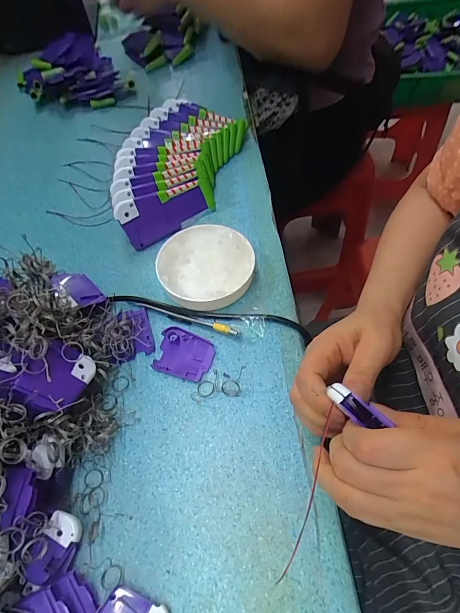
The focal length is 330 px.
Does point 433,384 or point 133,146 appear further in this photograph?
point 133,146

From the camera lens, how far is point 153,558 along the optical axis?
23.9 centimetres

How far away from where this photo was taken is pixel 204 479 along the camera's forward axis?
0.900 ft

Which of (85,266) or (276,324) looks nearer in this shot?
(276,324)

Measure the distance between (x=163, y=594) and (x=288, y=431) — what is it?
0.174m

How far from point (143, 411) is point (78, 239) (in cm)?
25.1

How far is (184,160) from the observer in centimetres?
47.3

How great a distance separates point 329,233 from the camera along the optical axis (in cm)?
145.9

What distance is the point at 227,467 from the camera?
27.9 centimetres

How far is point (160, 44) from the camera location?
2.187 feet

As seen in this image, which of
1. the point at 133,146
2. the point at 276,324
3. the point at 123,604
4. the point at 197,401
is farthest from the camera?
the point at 133,146

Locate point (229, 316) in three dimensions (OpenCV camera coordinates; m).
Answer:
(0.000, 0.018, 0.368)

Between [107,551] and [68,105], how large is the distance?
64.5cm

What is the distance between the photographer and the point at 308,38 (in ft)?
1.846

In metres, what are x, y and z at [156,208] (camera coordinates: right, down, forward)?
(-0.087, -0.104, 0.431)

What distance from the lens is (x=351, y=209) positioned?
3.170 ft

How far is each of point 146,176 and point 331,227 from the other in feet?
3.713

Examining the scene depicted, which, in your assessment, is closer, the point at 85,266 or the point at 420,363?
the point at 420,363

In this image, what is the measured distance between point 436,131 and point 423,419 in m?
1.277

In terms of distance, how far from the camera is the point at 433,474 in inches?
6.41

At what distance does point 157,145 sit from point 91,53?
1.038 ft

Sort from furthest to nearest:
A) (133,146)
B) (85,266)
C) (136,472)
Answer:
(133,146) → (85,266) → (136,472)

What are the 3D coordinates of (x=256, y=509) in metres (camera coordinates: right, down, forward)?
(0.023, 0.180, 0.257)
